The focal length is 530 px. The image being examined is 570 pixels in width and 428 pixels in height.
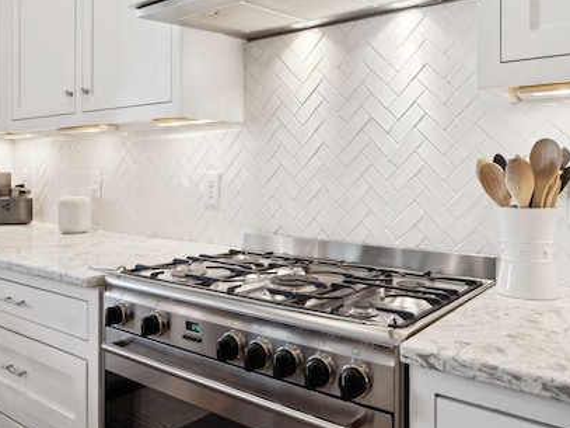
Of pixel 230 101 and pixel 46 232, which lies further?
pixel 46 232

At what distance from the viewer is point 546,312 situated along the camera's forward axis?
1104 mm

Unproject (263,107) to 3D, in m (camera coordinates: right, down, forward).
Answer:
(-0.08, -0.39, 1.92)

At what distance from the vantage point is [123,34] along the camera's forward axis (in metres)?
1.93

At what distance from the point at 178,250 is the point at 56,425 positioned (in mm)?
664

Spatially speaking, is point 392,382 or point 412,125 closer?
point 392,382

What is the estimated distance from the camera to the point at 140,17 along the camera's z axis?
5.30 ft

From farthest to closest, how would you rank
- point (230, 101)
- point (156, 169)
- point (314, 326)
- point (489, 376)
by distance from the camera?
point (156, 169) > point (230, 101) > point (314, 326) > point (489, 376)

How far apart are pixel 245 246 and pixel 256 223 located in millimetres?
91

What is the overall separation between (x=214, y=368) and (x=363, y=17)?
111 cm

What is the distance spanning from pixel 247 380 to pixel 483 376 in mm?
535

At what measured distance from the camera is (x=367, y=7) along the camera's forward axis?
1532mm

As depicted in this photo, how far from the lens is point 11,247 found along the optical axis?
2032 mm

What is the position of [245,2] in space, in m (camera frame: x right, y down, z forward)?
(-0.11, -0.59, 1.46)

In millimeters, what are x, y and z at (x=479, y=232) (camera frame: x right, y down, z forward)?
(538, 49, 1455)

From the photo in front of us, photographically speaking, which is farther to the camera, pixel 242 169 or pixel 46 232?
pixel 46 232

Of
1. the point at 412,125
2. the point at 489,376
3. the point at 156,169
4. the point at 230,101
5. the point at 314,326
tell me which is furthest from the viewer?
the point at 156,169

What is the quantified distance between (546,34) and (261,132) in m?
1.10

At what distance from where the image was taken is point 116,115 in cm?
197

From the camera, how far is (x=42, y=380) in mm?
1742

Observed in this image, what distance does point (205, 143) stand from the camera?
2.10 m

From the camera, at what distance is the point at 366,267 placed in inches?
62.8

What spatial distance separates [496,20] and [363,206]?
739 mm
